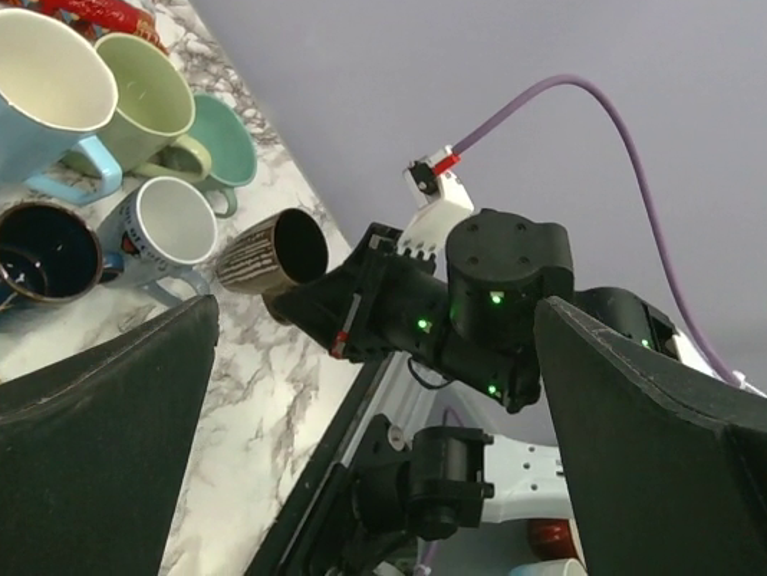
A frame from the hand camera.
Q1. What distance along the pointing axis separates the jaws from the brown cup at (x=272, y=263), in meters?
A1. 0.190

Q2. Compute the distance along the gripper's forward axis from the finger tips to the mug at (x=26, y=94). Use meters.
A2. 0.215

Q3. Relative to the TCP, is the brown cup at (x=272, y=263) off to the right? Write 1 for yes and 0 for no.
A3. 0

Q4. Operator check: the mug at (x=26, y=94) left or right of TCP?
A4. left

